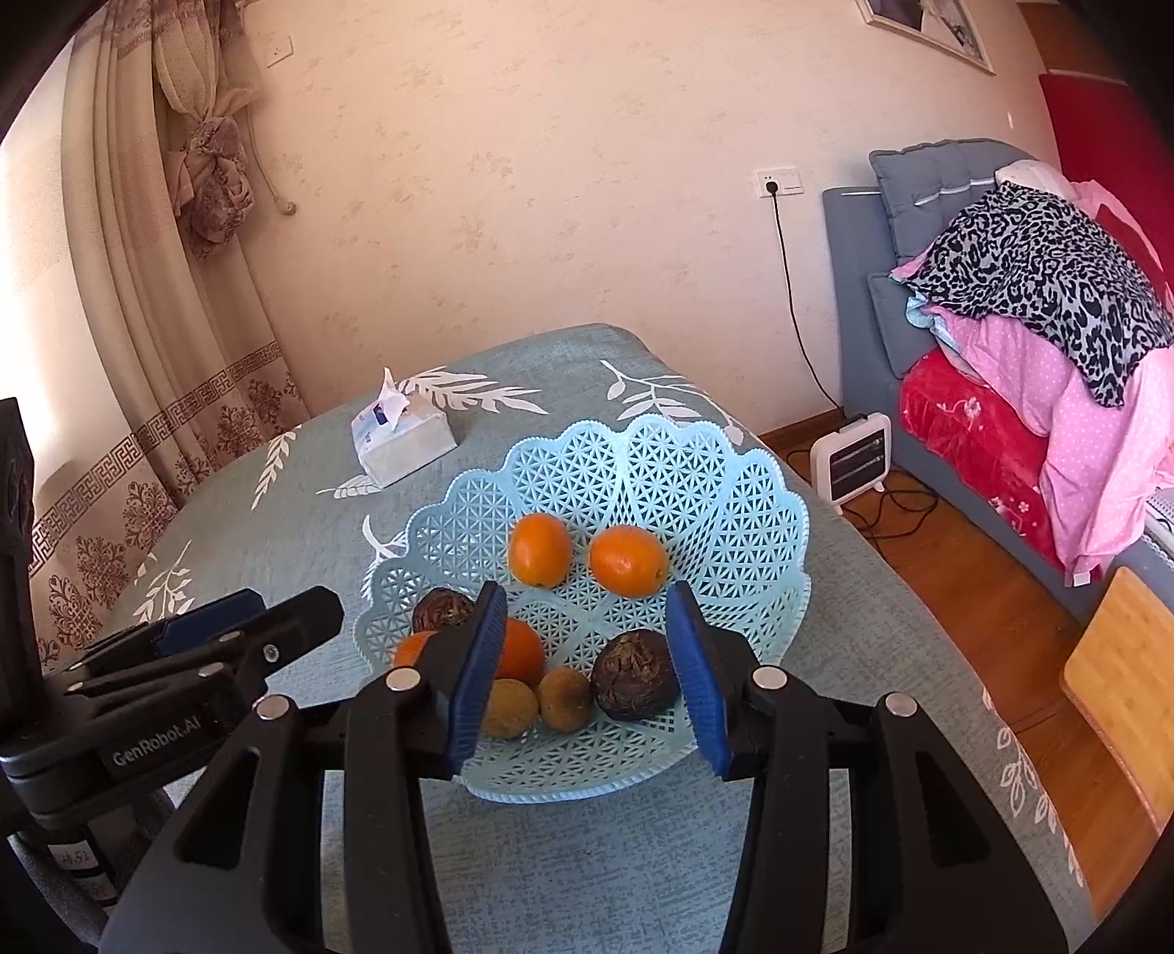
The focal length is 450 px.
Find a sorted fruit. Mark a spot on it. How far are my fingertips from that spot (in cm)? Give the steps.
Where the fingertips would meet: at (585, 606), depth: about 12.9 cm
Sorted fruit: at (540, 548), depth: about 23.9 cm
Forward = object depth - fingertip depth = 23.9 - 12.9 = 11.0 cm
Right of the fingertips: about -2.3 cm
Down from the fingertips: about -0.1 cm
Total distance = sqrt(forward^2 + right^2 + down^2) = sqrt(11.0^2 + (-2.3)^2 + (-0.1)^2) = 11.2 cm
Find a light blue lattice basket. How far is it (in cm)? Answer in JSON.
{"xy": [731, 528], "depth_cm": 21.7}
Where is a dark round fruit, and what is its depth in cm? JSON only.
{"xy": [633, 680], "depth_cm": 16.3}
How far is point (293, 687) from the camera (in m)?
0.230
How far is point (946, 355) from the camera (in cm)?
92.3
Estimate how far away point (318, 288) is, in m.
0.995
